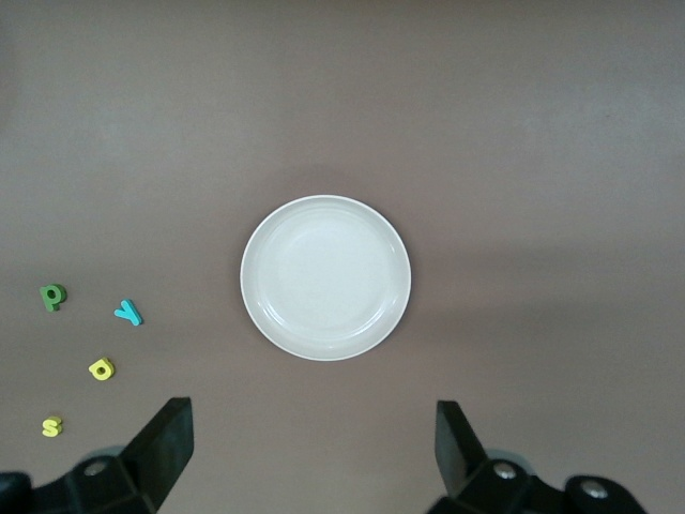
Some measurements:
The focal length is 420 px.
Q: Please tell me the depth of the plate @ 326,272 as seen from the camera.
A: ~50.0 cm
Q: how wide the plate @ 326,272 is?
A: ~19.7 cm
